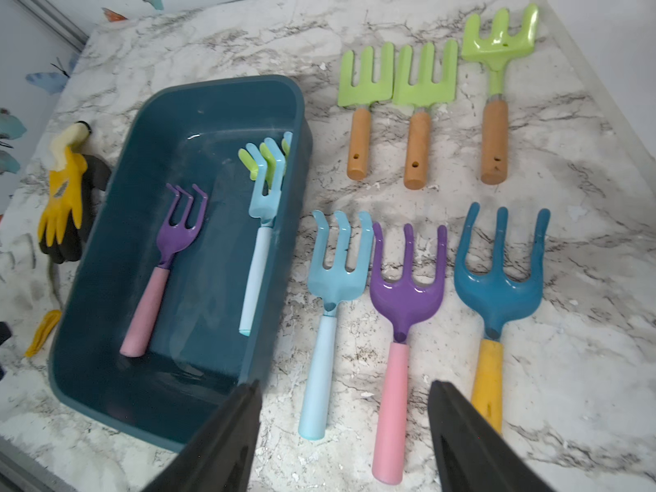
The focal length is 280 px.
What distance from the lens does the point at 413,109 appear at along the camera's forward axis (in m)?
0.324

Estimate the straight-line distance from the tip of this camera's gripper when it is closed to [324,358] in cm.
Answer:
17.7

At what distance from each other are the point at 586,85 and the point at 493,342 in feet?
0.853

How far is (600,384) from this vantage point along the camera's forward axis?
0.691 ft

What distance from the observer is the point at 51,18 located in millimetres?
585

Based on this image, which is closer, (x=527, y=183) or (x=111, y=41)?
(x=527, y=183)

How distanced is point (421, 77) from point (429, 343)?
0.282m

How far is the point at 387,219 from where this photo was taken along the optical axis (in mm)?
300

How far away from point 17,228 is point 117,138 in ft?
0.778

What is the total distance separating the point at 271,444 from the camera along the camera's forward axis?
0.280 meters

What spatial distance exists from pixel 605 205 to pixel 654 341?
109mm

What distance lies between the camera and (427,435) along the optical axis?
24.0cm

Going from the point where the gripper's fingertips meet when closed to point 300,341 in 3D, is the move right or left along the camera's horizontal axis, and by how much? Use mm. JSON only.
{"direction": "left", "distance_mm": 33}

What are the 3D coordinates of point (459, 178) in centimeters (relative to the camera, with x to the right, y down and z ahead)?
(13.9, -6.6, 28.6)

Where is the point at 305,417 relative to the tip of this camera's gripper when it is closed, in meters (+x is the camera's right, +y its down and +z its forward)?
(-0.024, 0.096, 0.158)

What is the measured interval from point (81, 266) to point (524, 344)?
46.1 cm

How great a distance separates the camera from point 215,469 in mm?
66

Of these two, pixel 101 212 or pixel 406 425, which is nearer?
pixel 406 425

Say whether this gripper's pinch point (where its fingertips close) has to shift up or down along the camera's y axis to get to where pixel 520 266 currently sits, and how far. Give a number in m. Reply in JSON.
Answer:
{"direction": "up", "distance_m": 0.032}

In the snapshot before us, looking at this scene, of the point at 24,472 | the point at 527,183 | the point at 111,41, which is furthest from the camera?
the point at 111,41

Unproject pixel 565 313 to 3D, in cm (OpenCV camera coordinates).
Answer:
(20.4, 5.4, 22.9)

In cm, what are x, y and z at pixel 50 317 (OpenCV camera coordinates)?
(-39.7, 9.6, 40.8)

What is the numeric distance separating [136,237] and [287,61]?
1.017 ft

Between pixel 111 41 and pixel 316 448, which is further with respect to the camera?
pixel 111 41

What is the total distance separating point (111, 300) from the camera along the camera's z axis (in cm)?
34.9

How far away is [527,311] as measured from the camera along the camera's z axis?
9.03 inches

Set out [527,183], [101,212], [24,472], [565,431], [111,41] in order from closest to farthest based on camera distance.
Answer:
[565,431]
[527,183]
[101,212]
[24,472]
[111,41]
